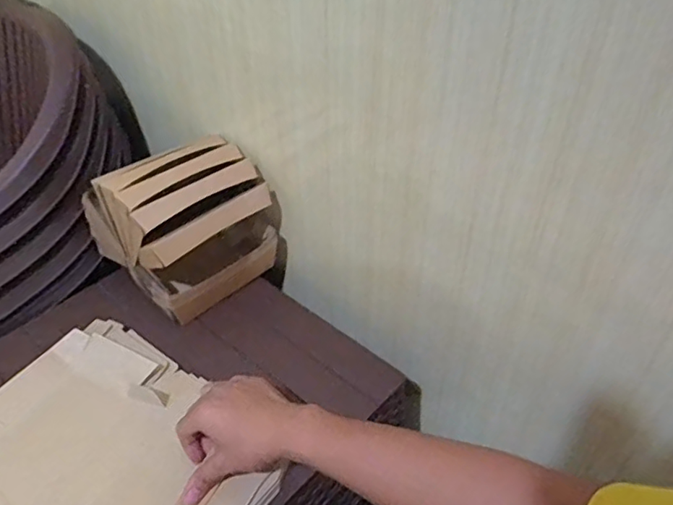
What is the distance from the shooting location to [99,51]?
918 millimetres

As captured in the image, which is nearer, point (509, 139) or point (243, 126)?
point (509, 139)

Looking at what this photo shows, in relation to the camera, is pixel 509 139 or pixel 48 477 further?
pixel 48 477

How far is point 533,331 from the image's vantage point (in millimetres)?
591

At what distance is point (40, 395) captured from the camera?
644 mm

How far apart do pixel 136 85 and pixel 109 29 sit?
90mm

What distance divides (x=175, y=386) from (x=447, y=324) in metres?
0.331

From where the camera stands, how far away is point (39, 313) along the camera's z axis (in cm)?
78.1

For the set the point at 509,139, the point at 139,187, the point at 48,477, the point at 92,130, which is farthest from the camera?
the point at 92,130

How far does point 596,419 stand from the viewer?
23.38 inches

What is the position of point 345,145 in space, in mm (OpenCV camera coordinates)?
(11, -125, 644)

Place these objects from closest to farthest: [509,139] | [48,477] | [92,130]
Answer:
[509,139] < [48,477] < [92,130]

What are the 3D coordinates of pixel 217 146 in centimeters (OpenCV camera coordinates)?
(-16.3, -14.5, 75.8)

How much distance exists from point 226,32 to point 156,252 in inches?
11.17

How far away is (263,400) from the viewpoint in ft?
1.754

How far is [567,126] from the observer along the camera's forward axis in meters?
0.459

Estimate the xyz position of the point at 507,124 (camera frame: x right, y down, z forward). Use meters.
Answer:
(0.151, -0.113, 0.492)

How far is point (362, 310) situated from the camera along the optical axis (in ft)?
2.521

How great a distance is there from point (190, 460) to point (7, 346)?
343 mm

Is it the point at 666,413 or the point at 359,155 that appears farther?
the point at 359,155

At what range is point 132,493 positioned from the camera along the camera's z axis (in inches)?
21.81

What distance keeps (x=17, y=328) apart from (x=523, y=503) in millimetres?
677

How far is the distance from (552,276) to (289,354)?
0.329 meters
